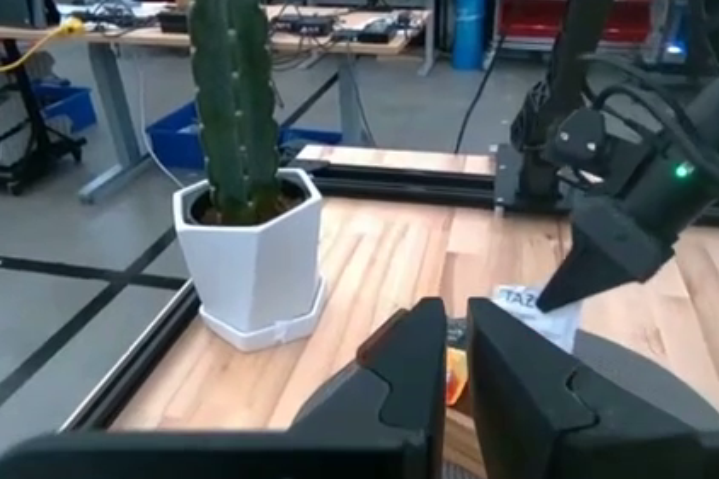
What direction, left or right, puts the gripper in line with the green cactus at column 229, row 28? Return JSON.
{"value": "left"}
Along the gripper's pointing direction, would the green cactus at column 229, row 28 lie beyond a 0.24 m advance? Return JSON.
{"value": true}
